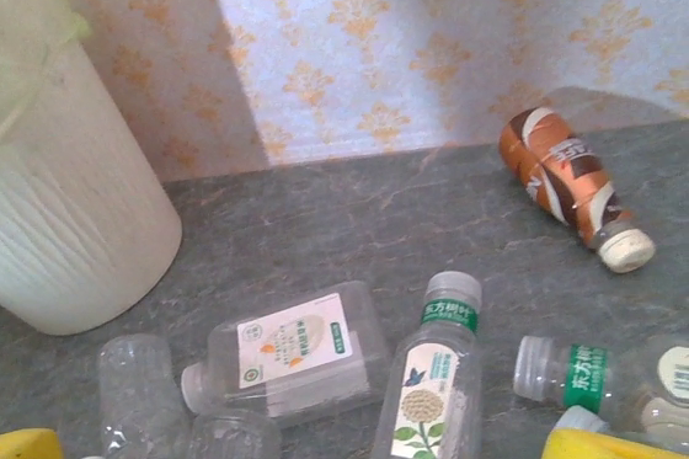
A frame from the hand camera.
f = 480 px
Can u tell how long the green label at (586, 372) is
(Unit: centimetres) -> 4 cm.
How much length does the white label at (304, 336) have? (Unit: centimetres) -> 9 cm.
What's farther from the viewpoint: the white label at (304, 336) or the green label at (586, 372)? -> The white label.
